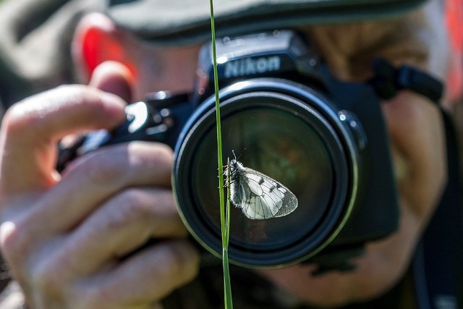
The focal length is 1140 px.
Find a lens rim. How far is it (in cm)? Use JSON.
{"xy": [301, 109], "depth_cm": 48.7}
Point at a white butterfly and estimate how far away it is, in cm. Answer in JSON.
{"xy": [259, 193], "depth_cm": 39.6}
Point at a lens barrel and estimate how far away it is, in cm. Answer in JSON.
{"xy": [278, 153], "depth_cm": 48.6}
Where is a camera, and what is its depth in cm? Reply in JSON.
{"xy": [278, 146], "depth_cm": 48.9}
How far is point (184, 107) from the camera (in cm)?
59.8
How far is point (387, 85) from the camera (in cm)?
64.4
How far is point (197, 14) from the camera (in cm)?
66.4
